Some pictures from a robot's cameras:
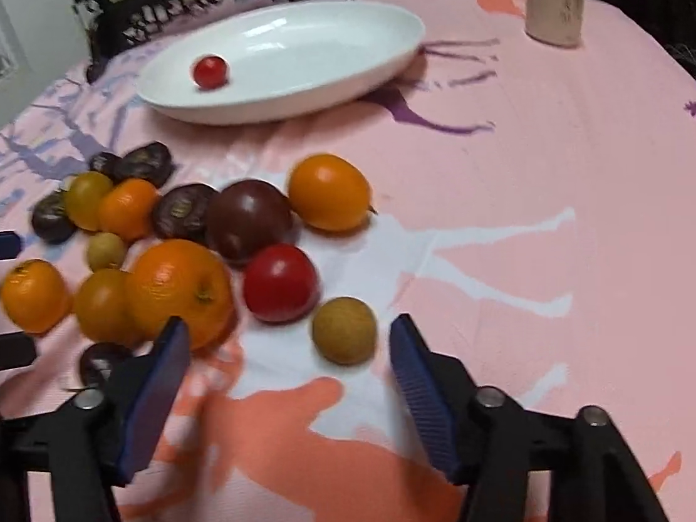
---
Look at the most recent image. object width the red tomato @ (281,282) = 3 cm
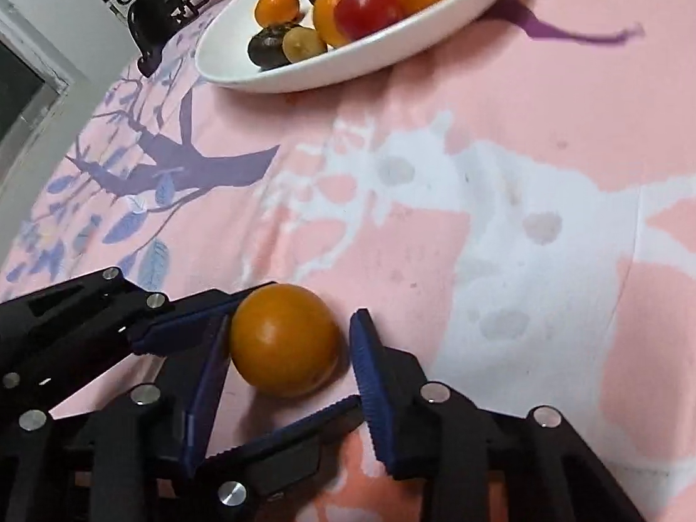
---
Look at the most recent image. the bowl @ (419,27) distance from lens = 14 cm
